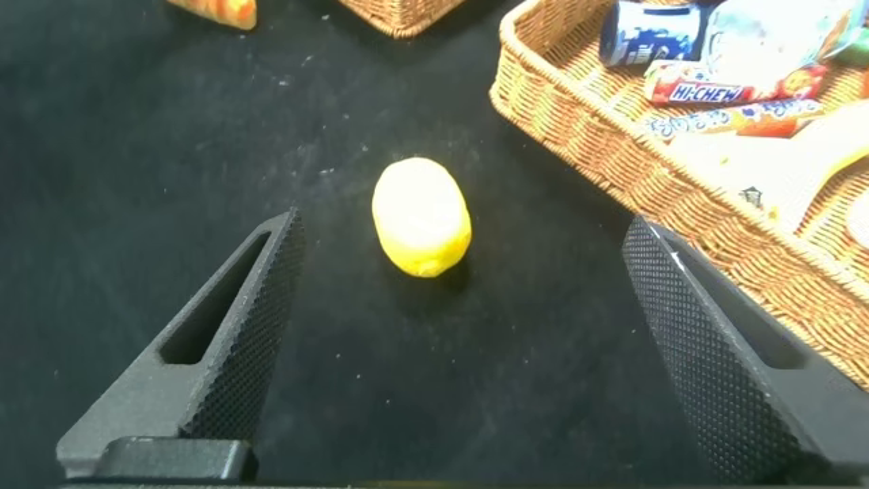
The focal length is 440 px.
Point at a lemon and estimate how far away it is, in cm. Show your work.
Position in the image: (422, 216)
Edge pixels: (403, 159), (438, 275)
Span in pixels = sqrt((438 - 403)^2 + (275 - 159)^2) = 121 px
Actual span: about 8.1 cm
Depth = focal length * actual span / span in pixels = 440 * 8.1 / 121 = 29.5 cm
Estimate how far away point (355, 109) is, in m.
0.372
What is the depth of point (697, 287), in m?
0.097
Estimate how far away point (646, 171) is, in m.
0.294
